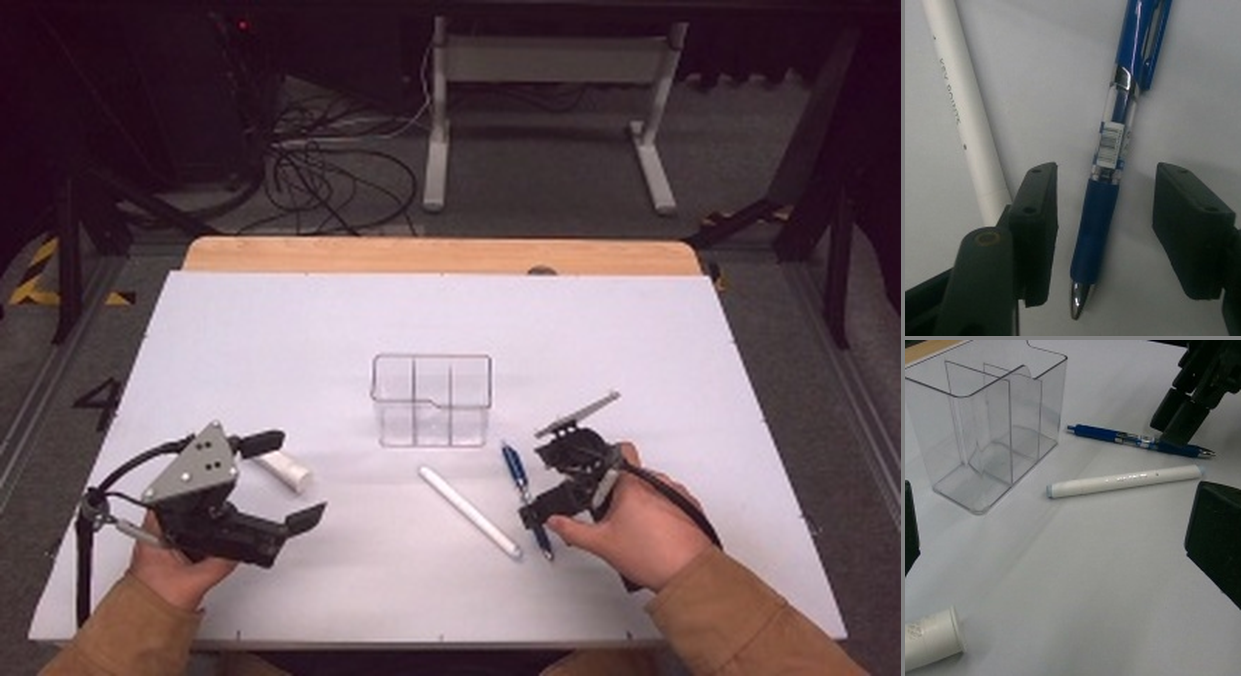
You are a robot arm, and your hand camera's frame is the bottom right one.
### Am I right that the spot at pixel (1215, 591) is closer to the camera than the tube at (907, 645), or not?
No.

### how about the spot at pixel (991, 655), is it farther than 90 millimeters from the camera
Yes.

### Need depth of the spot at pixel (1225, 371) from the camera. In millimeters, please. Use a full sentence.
The range from the camera to the spot at pixel (1225, 371) is 242 millimeters.

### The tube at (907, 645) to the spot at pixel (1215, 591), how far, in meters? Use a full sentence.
The direct distance between the tube at (907, 645) and the spot at pixel (1215, 591) works out to 0.193 meters.

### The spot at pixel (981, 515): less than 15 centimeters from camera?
No.

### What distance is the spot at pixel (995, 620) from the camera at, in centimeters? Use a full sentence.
The spot at pixel (995, 620) is at a depth of 18.2 centimeters.

